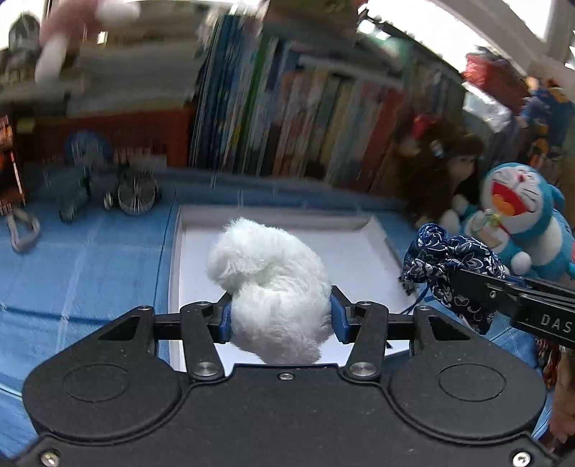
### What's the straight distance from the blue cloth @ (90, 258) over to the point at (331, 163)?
47.0cm.

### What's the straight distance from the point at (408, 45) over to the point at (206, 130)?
41.1cm.

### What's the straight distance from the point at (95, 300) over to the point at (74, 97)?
30.2cm.

